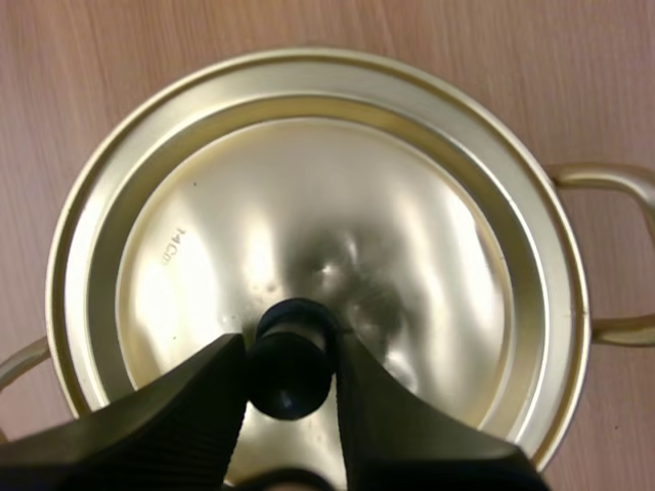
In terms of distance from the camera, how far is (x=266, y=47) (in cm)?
16.6

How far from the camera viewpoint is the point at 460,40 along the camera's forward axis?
16.1cm

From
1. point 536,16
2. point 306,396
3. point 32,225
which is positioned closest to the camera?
point 306,396

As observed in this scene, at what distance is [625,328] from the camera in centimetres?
16.9

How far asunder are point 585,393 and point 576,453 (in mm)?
34

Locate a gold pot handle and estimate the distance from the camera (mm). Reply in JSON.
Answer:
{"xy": [604, 177], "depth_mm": 167}

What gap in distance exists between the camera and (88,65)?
0.563ft

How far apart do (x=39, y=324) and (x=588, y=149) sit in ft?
0.878

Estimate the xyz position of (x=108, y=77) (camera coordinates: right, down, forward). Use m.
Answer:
(-0.099, -0.073, 0.172)

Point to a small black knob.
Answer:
[292, 360]

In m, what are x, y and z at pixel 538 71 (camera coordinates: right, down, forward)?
(0.084, -0.071, 0.162)

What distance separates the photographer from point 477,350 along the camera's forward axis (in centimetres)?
14.4

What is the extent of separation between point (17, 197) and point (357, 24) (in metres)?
0.173

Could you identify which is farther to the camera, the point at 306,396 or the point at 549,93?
the point at 549,93

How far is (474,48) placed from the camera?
0.530 ft

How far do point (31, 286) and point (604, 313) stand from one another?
0.270 m

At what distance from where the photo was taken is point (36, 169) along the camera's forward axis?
0.595 ft

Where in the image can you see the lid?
(338, 205)

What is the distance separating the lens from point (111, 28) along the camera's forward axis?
0.552 feet

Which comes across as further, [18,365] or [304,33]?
[18,365]
